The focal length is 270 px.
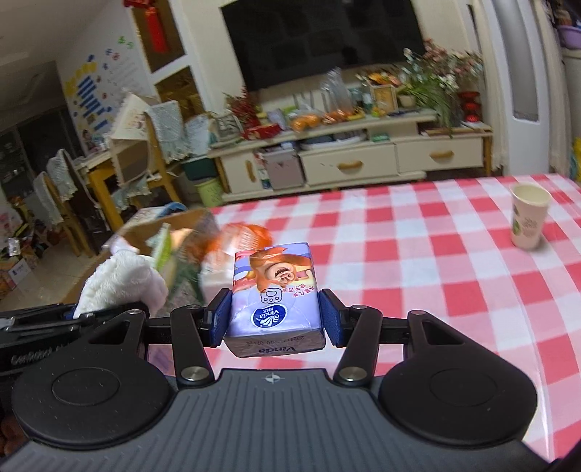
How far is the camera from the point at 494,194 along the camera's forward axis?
41.3cm

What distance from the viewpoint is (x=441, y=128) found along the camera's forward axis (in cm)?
117.6

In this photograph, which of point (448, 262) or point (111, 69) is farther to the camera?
point (111, 69)

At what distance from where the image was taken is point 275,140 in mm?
1449

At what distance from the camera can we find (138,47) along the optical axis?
1668 millimetres

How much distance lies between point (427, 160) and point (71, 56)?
3.311 meters

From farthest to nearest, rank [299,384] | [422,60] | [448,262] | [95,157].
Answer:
[95,157], [422,60], [448,262], [299,384]

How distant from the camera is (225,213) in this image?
2.265 feet

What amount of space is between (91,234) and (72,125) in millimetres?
1570

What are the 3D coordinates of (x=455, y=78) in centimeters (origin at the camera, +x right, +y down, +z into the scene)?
(101.3, -85.0, 108.0)

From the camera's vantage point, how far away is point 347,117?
1315 mm

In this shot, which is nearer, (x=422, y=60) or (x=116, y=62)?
(x=422, y=60)

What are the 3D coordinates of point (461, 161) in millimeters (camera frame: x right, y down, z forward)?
(1025, -387, 1190)

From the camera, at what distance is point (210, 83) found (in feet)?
5.526

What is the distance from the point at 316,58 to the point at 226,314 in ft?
5.445

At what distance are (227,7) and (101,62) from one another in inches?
55.06

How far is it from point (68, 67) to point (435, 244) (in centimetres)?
337.3

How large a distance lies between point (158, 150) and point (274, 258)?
66.49 inches

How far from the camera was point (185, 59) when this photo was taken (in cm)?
164.2

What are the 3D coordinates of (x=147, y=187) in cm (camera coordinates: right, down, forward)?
(-82.7, -30.9, 170.8)

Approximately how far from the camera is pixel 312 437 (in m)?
0.041

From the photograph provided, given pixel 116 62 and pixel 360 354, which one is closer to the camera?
pixel 360 354

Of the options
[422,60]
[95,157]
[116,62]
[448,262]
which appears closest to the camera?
[448,262]
